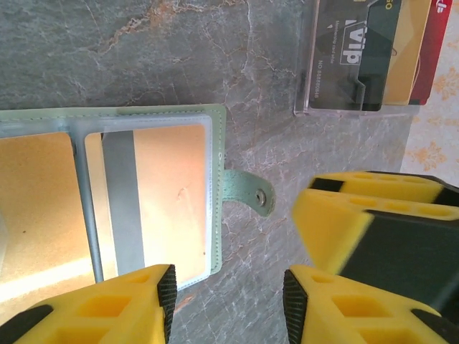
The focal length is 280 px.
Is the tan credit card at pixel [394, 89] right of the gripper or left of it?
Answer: Right.
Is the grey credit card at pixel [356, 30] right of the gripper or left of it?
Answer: Right.
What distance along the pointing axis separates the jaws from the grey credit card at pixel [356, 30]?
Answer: 15.9 centimeters.
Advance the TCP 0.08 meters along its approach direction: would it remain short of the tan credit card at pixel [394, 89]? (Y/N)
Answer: Y.
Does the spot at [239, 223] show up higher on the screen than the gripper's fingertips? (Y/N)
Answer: Y.
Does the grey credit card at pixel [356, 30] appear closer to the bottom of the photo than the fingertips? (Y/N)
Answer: N.
